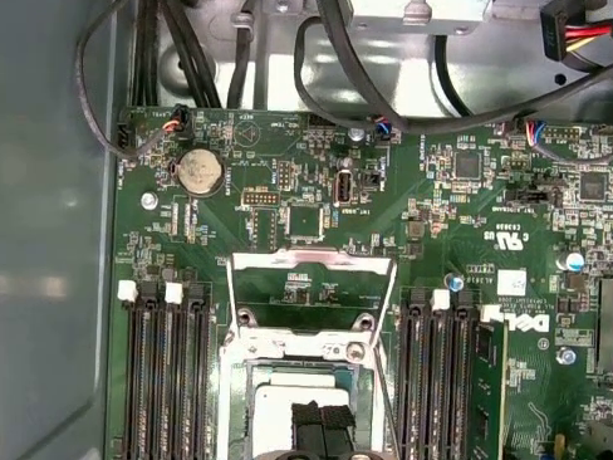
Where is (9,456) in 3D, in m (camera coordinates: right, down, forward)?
(-0.094, 0.072, 0.152)

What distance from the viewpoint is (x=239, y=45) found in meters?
0.245

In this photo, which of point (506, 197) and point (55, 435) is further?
point (506, 197)

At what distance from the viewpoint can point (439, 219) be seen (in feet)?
0.759

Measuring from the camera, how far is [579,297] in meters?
0.232

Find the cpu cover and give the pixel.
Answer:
[313, 258]

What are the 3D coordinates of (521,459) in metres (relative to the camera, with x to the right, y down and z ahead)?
(0.099, 0.105, 0.230)

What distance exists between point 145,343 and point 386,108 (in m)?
0.148

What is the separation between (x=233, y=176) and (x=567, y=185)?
0.154m

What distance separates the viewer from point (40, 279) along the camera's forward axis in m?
0.170

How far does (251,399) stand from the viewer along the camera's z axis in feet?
0.730

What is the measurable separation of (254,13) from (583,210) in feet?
0.600

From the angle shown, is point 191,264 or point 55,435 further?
point 191,264

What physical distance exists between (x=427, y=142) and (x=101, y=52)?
151 mm

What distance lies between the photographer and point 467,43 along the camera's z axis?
0.805 ft

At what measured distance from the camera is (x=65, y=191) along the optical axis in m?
0.186

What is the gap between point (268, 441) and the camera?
22.0 centimetres
